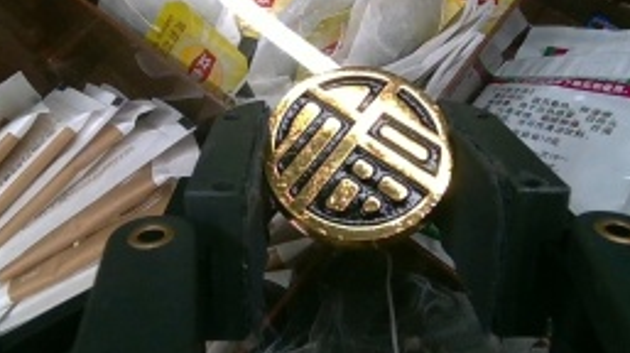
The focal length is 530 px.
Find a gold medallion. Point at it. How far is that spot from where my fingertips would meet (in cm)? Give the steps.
Where the fingertips would meet: pixel (347, 136), depth ≈ 11.2 cm
Gold medallion: pixel (359, 143), depth ≈ 9.0 cm
Ahead = object depth − fingertip depth = 9.0 − 11.2 = -2.2 cm
Right of the fingertips ≈ 0.0 cm
Down from the fingertips ≈ 0.0 cm
Total distance = √(ahead² + right² + down²) = √((-2.2)² + 0.0² + 0.0²) = 2.2 cm
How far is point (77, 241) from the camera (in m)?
0.130
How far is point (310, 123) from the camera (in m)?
0.092
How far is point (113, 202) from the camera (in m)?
0.133
